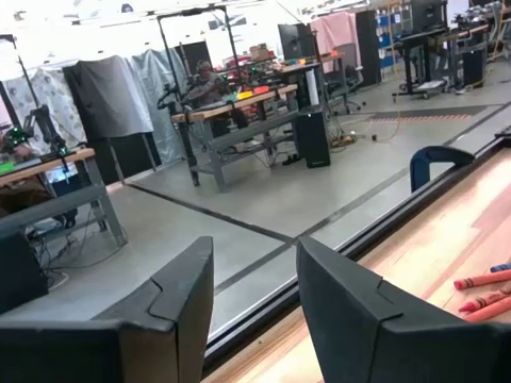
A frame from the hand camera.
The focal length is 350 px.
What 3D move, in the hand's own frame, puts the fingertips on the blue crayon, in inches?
right by 10.5 in, then down by 5.3 in, then forward by 8.1 in
